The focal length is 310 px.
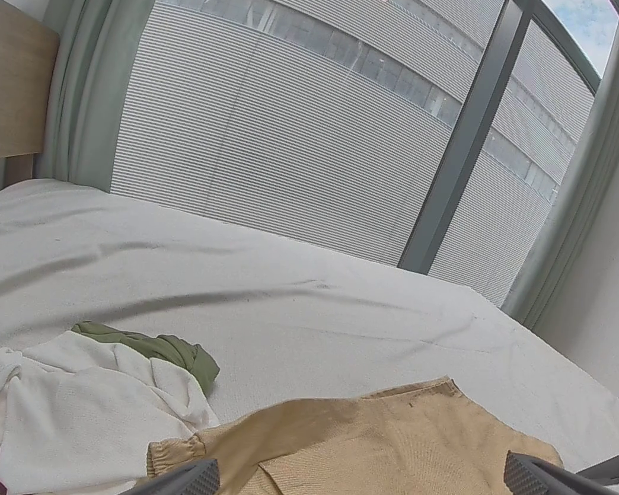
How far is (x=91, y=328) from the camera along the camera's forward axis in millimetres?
320

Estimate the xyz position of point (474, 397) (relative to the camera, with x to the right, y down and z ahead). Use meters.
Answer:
(0.283, 0.254, 0.438)

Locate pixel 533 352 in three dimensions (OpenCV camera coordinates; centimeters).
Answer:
(72.5, 31.8, 78.7)

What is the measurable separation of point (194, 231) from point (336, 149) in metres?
0.680

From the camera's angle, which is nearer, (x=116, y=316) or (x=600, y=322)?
(x=116, y=316)

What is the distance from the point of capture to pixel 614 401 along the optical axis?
1.928 ft

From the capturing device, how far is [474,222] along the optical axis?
1411mm

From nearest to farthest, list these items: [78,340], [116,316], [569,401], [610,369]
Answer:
[78,340] < [116,316] < [569,401] < [610,369]

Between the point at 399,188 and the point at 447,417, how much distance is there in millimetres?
1170

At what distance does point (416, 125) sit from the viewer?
1.313m

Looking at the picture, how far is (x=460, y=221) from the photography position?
139.4 cm

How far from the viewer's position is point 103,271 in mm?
469

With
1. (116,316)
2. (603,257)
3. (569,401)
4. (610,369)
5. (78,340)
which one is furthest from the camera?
(603,257)

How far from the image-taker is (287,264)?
0.823 m

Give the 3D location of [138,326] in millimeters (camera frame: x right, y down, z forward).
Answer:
(-226, 94, 370)

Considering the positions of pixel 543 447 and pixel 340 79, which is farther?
pixel 340 79

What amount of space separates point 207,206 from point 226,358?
35.09 inches

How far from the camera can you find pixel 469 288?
1.496 m

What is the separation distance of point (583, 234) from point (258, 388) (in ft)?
6.859

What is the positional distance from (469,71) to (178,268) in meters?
1.533

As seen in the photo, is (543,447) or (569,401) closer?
(543,447)

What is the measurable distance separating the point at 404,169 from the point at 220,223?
84.0cm

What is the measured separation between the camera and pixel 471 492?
0.694ft
